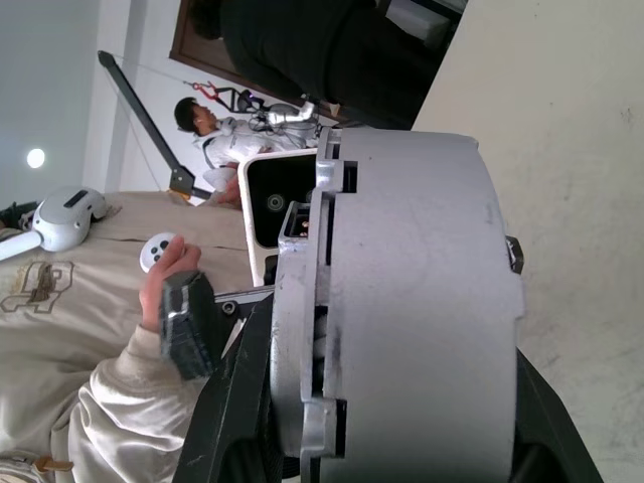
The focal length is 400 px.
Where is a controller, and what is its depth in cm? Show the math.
Position in the image: (157, 244)
Endpoints: (140, 267), (165, 232)
Size in pixels = √((165 - 140)² + (267 - 232)²) = 43 px
True size ≈ 5.9 cm
Depth = focal length · true size / size in pixels = 400 · 5.9 / 43 = 54.9 cm
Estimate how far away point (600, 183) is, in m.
0.256
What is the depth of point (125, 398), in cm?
44.9
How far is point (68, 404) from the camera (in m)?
0.501
